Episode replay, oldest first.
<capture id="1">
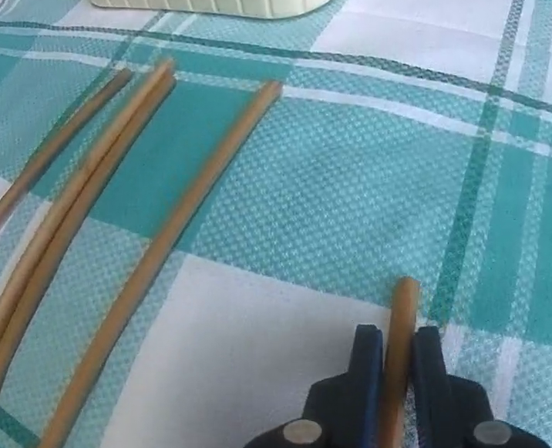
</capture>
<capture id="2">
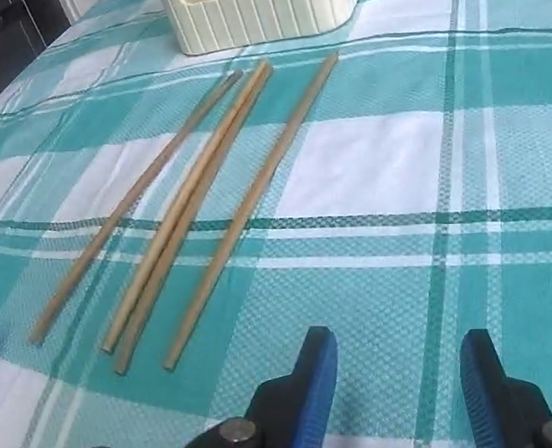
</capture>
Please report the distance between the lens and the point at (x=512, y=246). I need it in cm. Around 16.8 centimetres
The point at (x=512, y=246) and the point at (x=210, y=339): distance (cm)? Around 12.6 centimetres
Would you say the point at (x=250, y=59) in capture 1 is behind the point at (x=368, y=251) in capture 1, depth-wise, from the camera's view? Yep
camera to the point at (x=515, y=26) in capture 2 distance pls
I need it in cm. Around 27.5 centimetres
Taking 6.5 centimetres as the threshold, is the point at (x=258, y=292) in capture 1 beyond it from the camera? Yep
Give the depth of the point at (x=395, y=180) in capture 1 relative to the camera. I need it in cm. Around 14.7 centimetres
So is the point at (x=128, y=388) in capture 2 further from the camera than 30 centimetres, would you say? Nope
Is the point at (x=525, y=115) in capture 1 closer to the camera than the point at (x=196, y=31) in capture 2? Yep
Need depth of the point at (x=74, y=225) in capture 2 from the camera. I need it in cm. Around 27.8 centimetres
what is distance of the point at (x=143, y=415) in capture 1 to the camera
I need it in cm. Around 12.3 centimetres
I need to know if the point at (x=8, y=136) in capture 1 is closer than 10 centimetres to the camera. Nope
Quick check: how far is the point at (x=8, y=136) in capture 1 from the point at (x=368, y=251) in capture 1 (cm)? Around 17.4 centimetres
